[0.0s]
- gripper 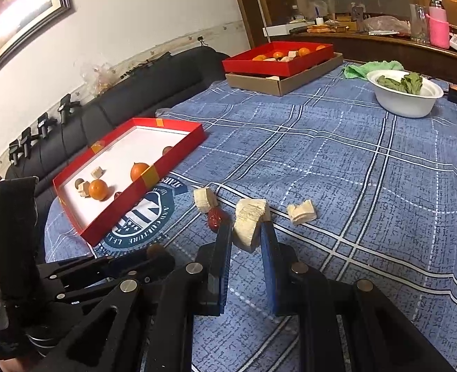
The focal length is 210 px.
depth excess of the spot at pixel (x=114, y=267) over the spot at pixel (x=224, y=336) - 1.3 inches
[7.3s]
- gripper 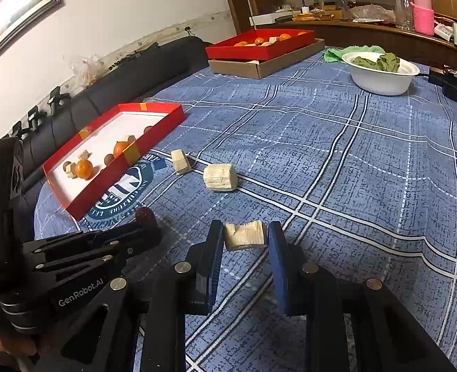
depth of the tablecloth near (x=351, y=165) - 7.2 inches
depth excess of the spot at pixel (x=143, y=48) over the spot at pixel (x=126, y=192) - 35.8 inches
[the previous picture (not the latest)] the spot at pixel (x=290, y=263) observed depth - 3.2 inches
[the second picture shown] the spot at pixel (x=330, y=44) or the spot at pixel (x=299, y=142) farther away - the spot at pixel (x=330, y=44)
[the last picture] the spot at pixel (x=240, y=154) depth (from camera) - 9.5 inches
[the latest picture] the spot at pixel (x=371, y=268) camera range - 4.5 inches
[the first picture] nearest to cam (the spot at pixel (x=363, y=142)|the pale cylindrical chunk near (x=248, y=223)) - the pale cylindrical chunk near (x=248, y=223)
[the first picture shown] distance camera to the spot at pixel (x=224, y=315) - 5.5 inches
